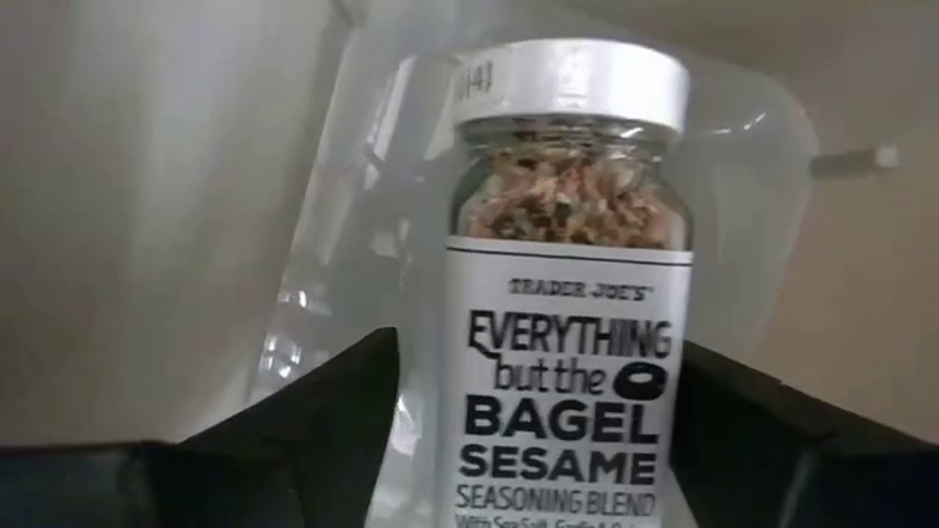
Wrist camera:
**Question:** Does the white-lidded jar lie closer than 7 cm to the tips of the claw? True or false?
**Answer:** true

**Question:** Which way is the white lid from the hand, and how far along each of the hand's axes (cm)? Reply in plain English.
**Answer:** The three-part move needed to put the fingertips on the white lid is 0.2 cm right, 5.7 cm up and 1.8 cm back.

